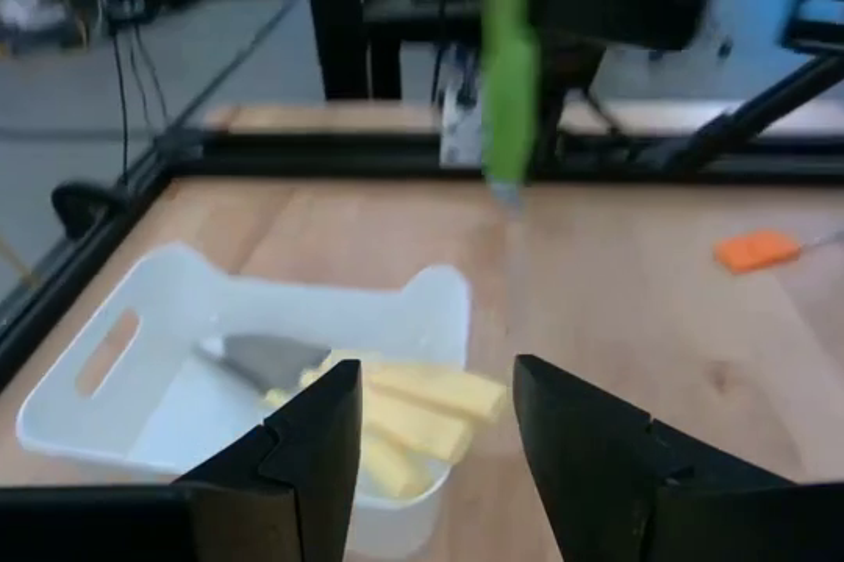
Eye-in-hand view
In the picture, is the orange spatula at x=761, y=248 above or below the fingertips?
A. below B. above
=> B.
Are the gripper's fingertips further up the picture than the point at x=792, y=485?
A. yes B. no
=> A.
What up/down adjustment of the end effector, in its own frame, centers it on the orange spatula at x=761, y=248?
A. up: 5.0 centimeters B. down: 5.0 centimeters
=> B.
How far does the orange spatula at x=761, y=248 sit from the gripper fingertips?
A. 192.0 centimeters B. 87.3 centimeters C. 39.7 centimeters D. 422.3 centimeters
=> C.
